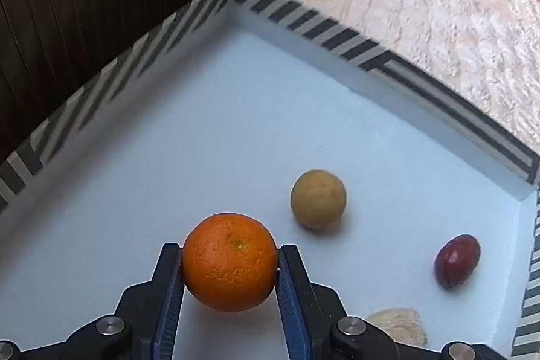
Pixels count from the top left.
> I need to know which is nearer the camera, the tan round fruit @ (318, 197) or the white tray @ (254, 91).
tan round fruit
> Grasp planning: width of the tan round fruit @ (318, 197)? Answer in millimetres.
24
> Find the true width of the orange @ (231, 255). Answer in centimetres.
2.9
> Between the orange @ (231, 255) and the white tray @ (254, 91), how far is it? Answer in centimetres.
11.2
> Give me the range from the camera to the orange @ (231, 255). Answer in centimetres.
10.9
